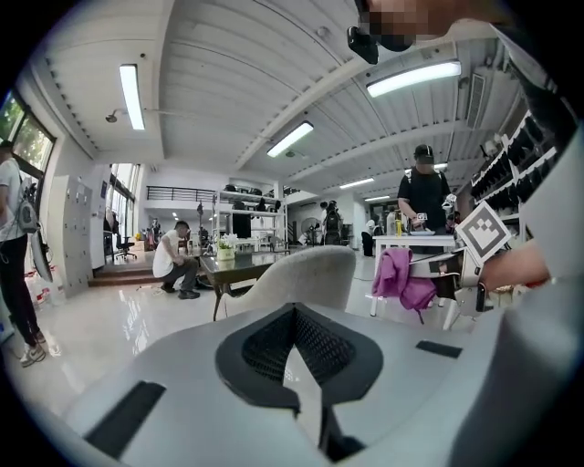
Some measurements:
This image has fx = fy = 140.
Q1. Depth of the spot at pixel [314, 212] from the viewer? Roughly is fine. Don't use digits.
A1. five hundred eighty-seven centimetres

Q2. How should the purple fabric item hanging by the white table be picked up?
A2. Grip a fold of the fabric firmly and lift it slowly so it doesn't snag on the table.

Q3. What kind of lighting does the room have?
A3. Bright ceiling lights plus daylight from windows

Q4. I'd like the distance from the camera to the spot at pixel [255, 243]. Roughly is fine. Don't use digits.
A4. two hundred fifty-nine centimetres

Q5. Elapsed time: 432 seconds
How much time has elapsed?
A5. 432 seconds

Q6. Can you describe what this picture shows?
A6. A wide-angle view of a large, bright workspace with several people, tables, shelves and a light-coloured chair, with a gripper in the foreground.

